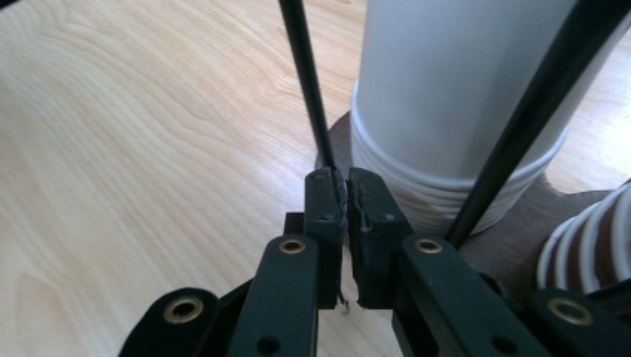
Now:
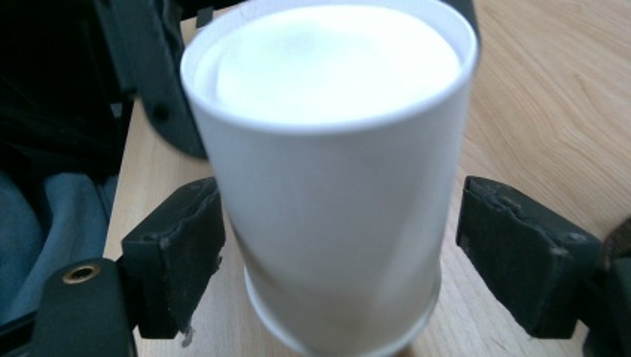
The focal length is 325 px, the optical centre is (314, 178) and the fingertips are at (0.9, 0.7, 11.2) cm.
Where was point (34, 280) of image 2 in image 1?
out of view
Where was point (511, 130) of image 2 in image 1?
[236, 95]
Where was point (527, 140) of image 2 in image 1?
[251, 100]
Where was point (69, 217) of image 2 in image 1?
out of view
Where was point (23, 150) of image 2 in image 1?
out of view
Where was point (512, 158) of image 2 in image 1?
[242, 121]
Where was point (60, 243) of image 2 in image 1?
out of view
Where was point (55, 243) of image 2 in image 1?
out of view
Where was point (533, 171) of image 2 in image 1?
[260, 126]
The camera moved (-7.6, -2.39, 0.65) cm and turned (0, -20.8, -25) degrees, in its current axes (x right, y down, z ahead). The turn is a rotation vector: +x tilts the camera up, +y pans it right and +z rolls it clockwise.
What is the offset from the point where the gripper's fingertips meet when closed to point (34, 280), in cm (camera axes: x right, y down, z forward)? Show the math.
Same point in image 1: out of view, so can't triangulate
Estimated depth ≈ 18.3 cm
Right of the camera = (x - centre x) * depth / focal length = (34 - 314) * 18.3 / 325 = -15.8 cm
Down from the camera = (y - centre y) * depth / focal length = (280 - 178) * 18.3 / 325 = 5.7 cm
From the fingertips = (right, down, depth) - fingertips = (-15.8, 5.7, 18.3) - (0.9, 0.7, 11.2) = (-16.7, 5.0, 7.1) cm
Between the fingers? no
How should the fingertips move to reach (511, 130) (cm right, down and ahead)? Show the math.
Same point in image 1: (236, 95)
Lens distortion: small
Corrected for the turn = (236, 95) rotated by (0, 20.8, 25) degrees = (394, 95)
Parallax in x = 394 - 511 = -117 px
Pixels from centre = 394 - 314 = 80 px
Depth = (focal length * move right - pixels from centre * move ahead) / parallax = (325 * (-7.6) - 80 * 0.65) / (-117) = (-2470 - 52) / (-117) = -2522 / (-117) = 21.6 cm
Right of the camera = (x - centre x) * depth / focal length = (511 - 314) * 21.6 / 325 = 13.1 cm
Down from the camera = (y - centre y) * depth / focal length = (130 - 178) * 21.6 / 325 = -3.2 cm
From the fingertips = (right, down, depth) - fingertips = (13.1, -3.2, 21.6) - (0.9, 0.7, 11.2) = (12.2, -3.9, 10.4) cm
Between the fingers? no
